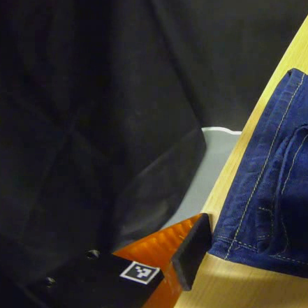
Which is the closer of the two, the surface at <227, 244> or the surface at <132, 269>? Answer: the surface at <132, 269>
What distance separates the surface at <286, 86> from the camera? Answer: 164 mm
What's the z-distance of the surface at <260, 147> from the camera? Answer: 150 mm
Which is at less depth: the surface at <144, 39> or the surface at <206, 211>? Answer: the surface at <206, 211>
what is distance between the surface at <227, 244> and the surface at <206, 211> Answer: 30 mm
